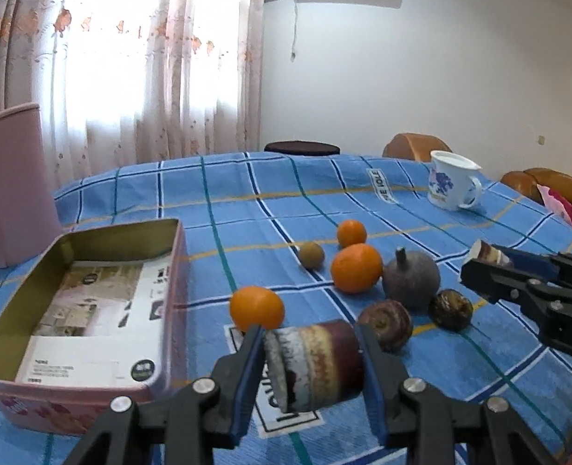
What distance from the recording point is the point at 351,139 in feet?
8.129

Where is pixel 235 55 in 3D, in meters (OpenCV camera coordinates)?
(-0.420, -1.398, 1.909)

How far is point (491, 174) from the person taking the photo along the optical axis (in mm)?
2198

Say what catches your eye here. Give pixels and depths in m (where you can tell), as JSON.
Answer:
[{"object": "pink jug", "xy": [2, 184]}, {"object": "blue checked table", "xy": [224, 202], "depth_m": 0.433}, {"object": "stem", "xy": [401, 256], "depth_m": 0.207}, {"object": "small brown fruit", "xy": [311, 255], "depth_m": 0.272}, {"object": "open pink tin", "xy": [85, 309], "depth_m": 0.204}]

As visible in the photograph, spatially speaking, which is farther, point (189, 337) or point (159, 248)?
point (159, 248)

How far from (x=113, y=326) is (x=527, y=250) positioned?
535mm

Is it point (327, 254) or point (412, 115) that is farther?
point (412, 115)

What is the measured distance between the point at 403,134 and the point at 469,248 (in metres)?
1.451

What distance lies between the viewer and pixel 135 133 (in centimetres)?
121.3

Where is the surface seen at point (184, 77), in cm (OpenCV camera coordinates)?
(-60.5, -91.4, 141.6)

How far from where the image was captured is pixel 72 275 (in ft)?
0.793

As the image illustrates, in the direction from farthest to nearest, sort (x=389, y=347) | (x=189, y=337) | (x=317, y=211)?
(x=317, y=211), (x=189, y=337), (x=389, y=347)

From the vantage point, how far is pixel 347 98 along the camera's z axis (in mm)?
2345

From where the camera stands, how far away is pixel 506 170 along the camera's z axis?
2127 mm

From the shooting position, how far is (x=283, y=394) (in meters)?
0.086

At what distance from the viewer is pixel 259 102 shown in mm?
2407

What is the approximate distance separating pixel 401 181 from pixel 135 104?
1283mm

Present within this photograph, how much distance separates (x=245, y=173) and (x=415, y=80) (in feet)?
7.877
